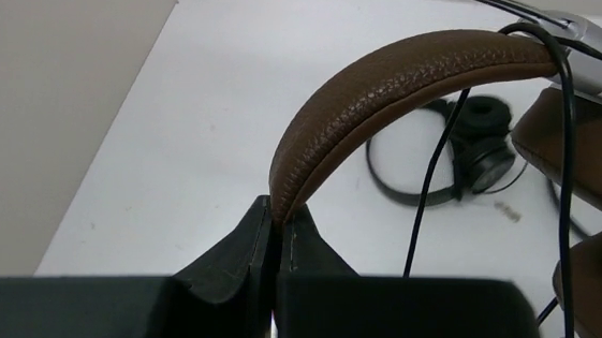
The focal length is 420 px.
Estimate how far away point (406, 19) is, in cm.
61.6
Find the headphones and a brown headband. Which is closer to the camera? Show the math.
Headphones: at (484, 157), depth ~ 44.5 cm
Brown headband: at (417, 70), depth ~ 9.8 cm
Comparison: 9.8 < 44.5
Closer: brown headband
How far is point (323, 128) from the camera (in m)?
0.105
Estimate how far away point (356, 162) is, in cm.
53.1
